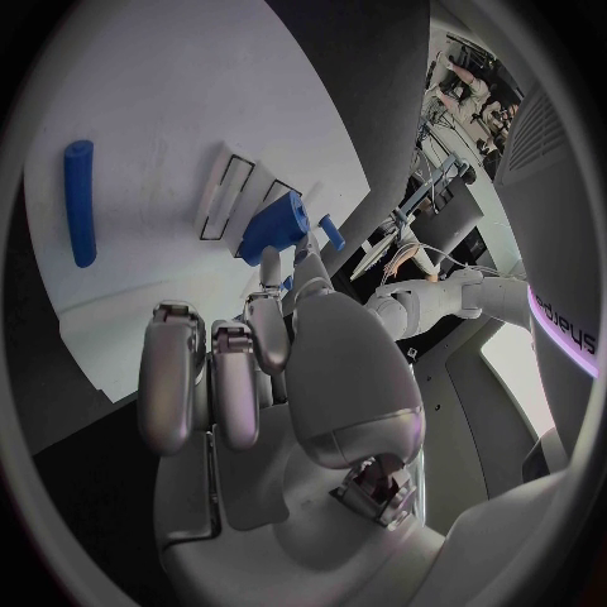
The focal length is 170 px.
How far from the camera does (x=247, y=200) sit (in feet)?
0.37

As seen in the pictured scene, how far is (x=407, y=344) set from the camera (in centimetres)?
252.2

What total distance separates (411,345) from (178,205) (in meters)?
3.19

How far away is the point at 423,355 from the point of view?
95.62 inches

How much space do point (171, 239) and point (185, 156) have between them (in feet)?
0.17

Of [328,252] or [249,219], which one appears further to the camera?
[328,252]

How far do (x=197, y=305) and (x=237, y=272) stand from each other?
0.06 metres

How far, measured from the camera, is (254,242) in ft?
0.43

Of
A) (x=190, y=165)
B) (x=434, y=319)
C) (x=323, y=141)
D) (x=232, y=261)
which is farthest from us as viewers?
(x=434, y=319)

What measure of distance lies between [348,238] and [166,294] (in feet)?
1.43

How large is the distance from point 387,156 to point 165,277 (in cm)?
34.4

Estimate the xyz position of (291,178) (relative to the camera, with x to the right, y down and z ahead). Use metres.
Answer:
(-0.007, -0.093, 0.144)

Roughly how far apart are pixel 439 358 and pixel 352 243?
2.66m

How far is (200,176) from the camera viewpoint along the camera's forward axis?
86 millimetres

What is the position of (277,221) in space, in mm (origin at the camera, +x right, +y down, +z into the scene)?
(-16, -48, 120)

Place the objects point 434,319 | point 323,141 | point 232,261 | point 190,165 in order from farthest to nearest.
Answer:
point 434,319, point 232,261, point 323,141, point 190,165

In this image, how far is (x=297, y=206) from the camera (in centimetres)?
12.2

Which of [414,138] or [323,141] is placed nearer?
[323,141]

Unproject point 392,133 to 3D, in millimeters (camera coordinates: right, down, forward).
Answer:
(140, -202, 182)

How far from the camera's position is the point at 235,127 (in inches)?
3.03

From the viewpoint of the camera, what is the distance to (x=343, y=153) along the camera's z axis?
0.16 meters

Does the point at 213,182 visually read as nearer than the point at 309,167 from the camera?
Yes

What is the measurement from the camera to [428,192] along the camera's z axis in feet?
3.19
